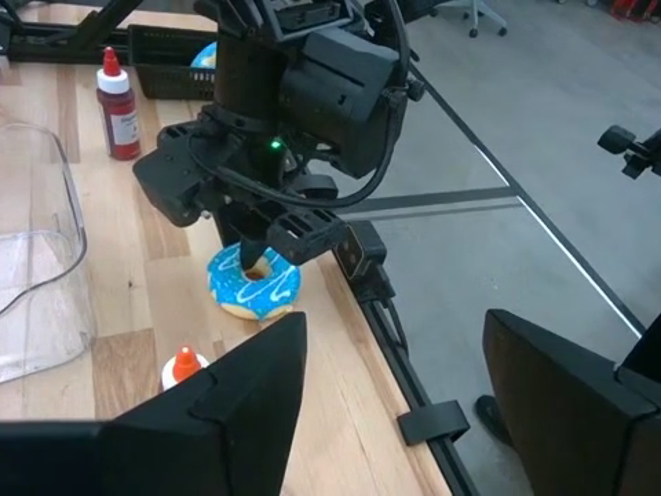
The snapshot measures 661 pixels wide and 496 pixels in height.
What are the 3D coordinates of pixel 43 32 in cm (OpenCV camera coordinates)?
(-39.2, -29.5, 63.7)

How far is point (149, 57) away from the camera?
65.8 cm

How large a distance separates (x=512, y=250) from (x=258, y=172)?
5.816ft

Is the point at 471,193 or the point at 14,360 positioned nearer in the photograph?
the point at 14,360

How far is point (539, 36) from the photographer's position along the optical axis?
13.030 feet

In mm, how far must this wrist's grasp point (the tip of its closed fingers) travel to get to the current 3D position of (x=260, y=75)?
234

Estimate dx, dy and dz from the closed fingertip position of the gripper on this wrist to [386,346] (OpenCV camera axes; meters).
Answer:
(0.035, 0.073, 0.309)

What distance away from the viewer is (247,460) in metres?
0.066

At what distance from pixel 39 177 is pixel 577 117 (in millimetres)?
3264

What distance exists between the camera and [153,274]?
424 millimetres

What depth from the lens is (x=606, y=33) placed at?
4.544 m

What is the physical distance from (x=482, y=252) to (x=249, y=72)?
170.2 centimetres

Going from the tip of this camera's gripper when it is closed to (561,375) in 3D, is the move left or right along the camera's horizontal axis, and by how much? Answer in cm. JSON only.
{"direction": "right", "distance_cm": 2.1}

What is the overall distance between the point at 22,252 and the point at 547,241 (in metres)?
2.015

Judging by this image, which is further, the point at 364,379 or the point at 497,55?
the point at 497,55

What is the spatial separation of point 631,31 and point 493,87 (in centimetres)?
320.8

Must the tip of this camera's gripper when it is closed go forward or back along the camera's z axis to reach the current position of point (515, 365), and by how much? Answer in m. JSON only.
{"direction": "back", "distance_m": 0.021}

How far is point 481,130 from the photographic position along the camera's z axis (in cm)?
253.8

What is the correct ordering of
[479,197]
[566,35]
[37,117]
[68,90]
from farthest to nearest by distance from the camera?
1. [566,35]
2. [479,197]
3. [68,90]
4. [37,117]

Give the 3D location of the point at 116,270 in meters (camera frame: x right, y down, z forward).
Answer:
(-0.195, 0.021, 0.419)

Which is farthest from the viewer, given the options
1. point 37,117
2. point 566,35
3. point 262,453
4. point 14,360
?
point 566,35

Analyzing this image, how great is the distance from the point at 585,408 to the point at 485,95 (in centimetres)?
314.4

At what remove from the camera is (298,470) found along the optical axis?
0.331 metres

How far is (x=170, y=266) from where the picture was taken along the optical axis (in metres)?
0.434

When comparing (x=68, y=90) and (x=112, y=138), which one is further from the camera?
(x=68, y=90)

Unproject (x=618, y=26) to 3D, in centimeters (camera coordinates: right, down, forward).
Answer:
(326.4, -250.5, 481.5)

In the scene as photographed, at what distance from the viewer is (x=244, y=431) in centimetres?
6.4
